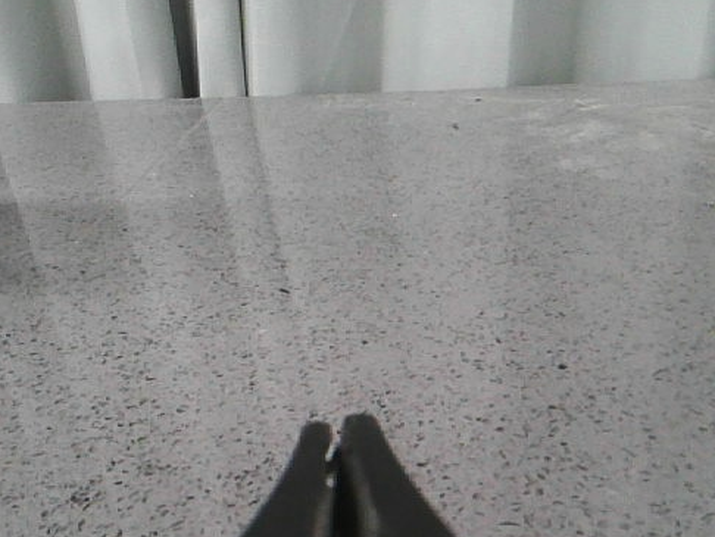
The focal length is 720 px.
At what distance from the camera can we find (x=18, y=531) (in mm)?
209

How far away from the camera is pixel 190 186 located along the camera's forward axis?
1.508 feet

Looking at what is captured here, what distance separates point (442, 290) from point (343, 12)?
386 mm

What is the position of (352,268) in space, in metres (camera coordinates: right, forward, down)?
(-0.002, 0.346, 0.000)

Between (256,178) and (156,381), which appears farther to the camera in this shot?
(256,178)

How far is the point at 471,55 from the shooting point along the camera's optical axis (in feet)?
2.062

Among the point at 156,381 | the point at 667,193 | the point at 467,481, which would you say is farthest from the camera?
the point at 667,193

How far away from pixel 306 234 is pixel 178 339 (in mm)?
109

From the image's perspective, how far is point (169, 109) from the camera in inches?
24.68

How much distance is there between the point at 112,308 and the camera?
1.057ft

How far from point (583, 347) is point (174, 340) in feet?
0.531

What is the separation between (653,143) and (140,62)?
0.431m

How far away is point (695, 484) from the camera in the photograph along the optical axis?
21.4cm

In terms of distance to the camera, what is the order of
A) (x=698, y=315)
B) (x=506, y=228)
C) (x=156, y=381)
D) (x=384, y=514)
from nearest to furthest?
1. (x=384, y=514)
2. (x=156, y=381)
3. (x=698, y=315)
4. (x=506, y=228)

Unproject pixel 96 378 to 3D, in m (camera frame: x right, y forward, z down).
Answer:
(-0.099, 0.274, 0.042)

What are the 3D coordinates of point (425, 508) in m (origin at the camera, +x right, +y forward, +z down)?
(0.008, 0.086, 0.028)

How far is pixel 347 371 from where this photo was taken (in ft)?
0.891

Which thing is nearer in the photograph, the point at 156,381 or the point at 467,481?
the point at 467,481

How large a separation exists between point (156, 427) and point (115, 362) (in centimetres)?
4.8

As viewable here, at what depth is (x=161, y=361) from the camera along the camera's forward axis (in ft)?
0.929

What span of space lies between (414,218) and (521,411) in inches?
6.68

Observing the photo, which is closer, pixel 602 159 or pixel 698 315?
pixel 698 315

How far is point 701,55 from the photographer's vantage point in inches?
24.21
